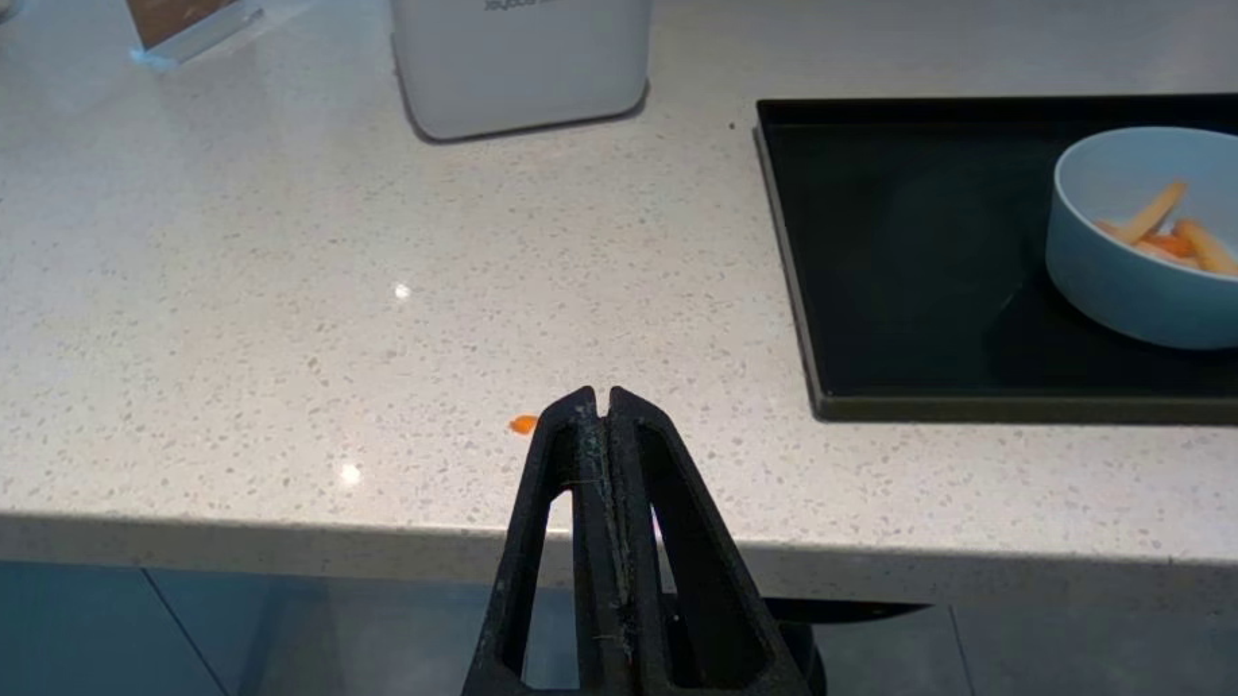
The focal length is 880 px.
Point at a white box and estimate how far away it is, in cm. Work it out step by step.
Location: (522, 39)
Edge pixels: (395, 53), (646, 53)
Span in pixels = 646 − 395 = 251 px
Actual span ≈ 14.3 cm
Distance = focal length × actual span / span in pixels = 880 × 14.3 / 251 = 50.1 cm
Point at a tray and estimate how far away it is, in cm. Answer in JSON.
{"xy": [948, 336], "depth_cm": 39.5}
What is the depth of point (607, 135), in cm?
52.3
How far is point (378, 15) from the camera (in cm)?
64.2
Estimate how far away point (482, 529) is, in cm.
33.5
